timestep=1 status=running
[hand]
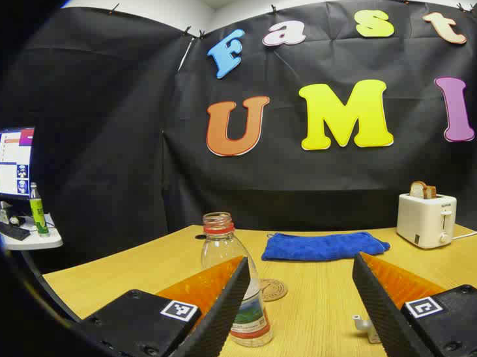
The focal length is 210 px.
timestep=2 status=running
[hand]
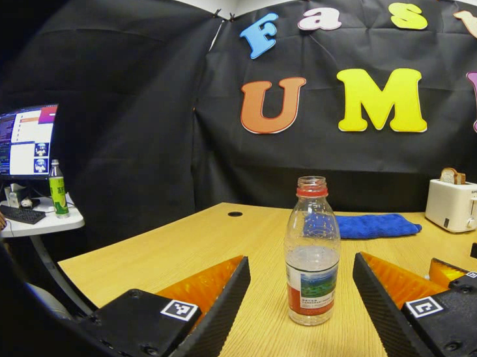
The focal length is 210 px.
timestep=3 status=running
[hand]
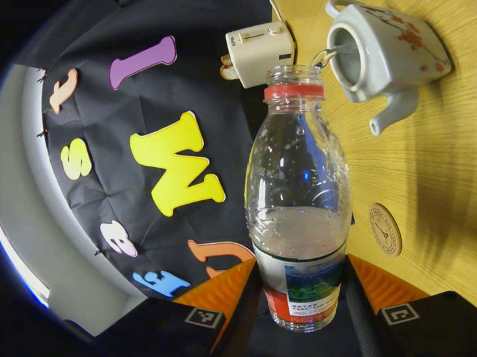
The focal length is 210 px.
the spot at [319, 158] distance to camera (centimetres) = 9
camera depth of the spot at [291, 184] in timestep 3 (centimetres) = 9
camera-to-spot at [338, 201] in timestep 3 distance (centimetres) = 9
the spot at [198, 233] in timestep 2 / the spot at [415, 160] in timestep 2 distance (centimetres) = 72
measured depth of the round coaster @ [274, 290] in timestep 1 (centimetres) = 33
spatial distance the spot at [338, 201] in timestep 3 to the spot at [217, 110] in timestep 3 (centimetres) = 59
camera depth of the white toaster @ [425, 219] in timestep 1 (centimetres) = 33
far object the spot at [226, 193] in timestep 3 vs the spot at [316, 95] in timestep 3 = spot at [226, 193] in timestep 3
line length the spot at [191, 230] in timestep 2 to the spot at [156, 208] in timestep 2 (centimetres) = 34
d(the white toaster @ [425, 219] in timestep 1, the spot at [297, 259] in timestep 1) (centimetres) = 34
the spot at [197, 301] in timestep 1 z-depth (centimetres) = 9
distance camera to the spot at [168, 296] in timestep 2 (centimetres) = 9
